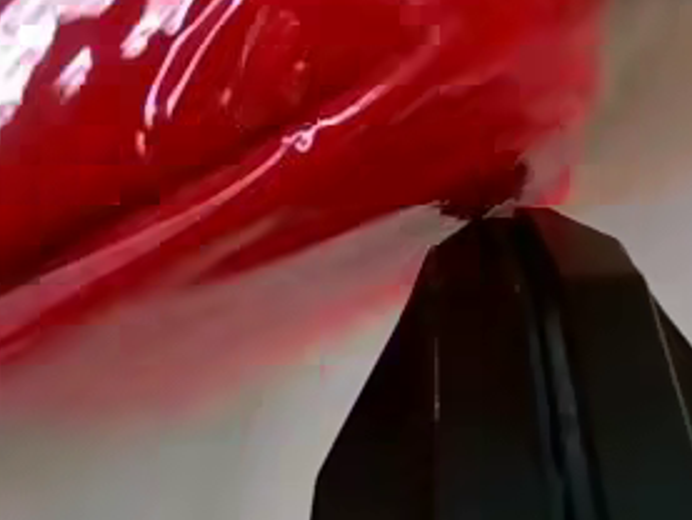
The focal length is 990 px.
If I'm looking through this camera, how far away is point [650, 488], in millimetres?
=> Depth: 62 millimeters.
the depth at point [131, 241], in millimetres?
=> About 69 millimeters.
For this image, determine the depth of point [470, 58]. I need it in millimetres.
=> Its depth is about 68 millimeters.
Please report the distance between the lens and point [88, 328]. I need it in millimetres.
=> 73 millimeters from the camera.
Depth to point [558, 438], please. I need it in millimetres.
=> About 66 millimeters.
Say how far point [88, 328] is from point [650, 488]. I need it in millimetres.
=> roughly 40 millimeters
